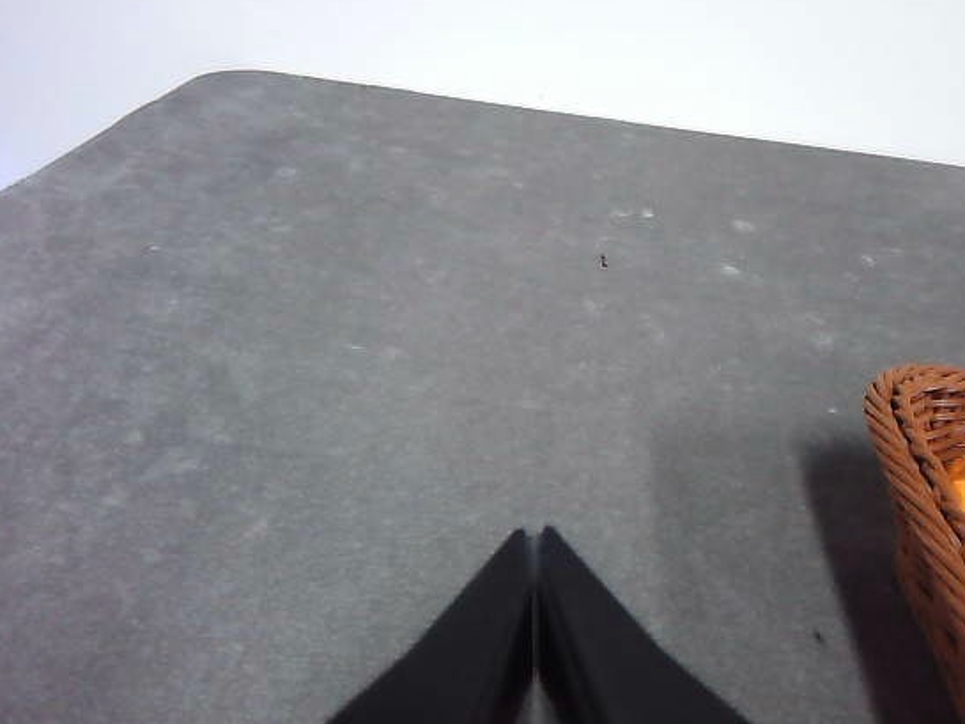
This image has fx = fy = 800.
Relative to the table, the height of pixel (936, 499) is 7 cm.
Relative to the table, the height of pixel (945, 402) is 6 cm.
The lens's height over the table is 21 cm.
